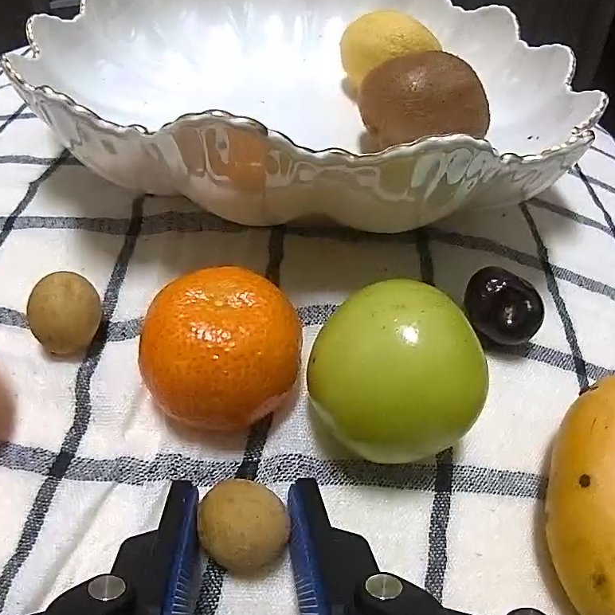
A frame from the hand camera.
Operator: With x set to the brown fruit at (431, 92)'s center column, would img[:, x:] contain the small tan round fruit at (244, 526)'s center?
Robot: no
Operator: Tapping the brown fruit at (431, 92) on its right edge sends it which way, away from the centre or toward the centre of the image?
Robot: toward the centre
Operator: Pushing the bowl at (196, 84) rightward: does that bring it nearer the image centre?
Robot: yes
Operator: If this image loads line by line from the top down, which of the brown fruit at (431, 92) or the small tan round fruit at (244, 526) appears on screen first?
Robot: the brown fruit
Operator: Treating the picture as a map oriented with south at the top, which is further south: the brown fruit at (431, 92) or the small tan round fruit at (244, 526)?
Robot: the brown fruit
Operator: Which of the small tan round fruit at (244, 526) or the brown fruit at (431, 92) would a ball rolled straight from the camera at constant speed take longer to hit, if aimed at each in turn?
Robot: the brown fruit
